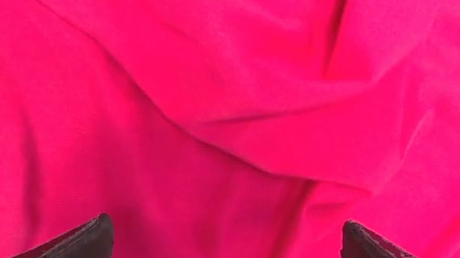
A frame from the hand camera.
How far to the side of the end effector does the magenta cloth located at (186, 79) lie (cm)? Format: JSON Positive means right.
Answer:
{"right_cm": -1.8}
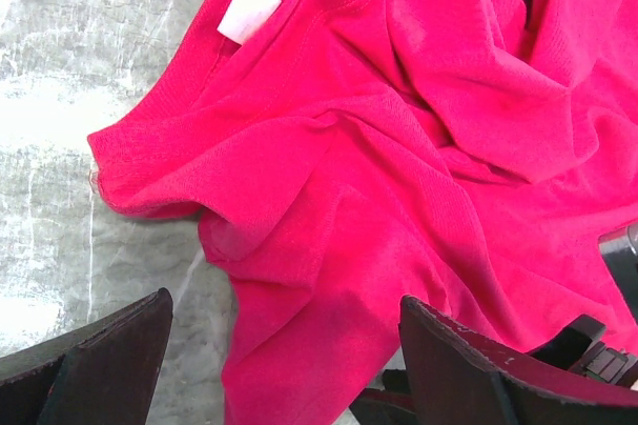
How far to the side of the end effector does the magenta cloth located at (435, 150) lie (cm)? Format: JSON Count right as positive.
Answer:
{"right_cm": 7.7}
